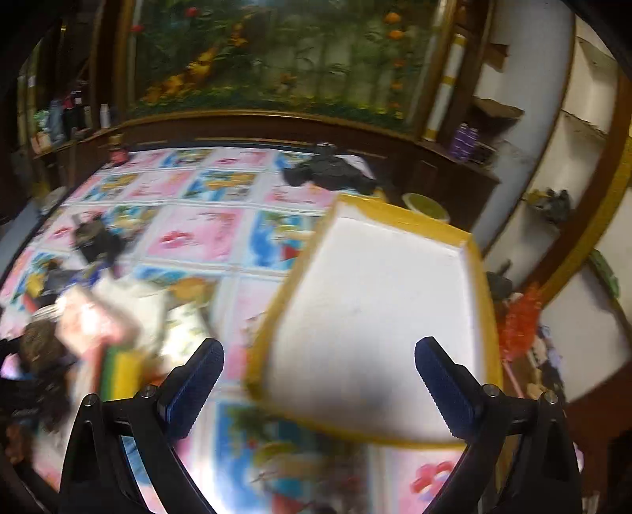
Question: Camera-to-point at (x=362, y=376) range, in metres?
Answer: 0.234 meters

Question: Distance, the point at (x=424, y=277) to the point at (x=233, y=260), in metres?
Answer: 0.275 meters

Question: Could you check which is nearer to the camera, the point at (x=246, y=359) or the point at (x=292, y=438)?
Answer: the point at (x=292, y=438)

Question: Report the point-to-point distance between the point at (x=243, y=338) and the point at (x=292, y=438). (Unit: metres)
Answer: 0.114 meters

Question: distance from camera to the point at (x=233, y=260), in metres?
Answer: 0.330 meters

